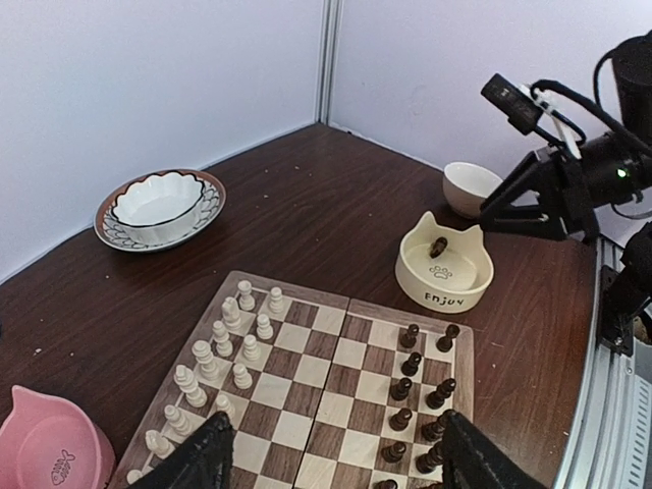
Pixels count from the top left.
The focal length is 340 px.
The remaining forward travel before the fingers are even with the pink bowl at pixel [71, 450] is 5.8 centimetres.
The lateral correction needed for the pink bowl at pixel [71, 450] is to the left.
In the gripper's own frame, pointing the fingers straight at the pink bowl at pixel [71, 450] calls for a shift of 24.7 centimetres to the left and 16.9 centimetres down.
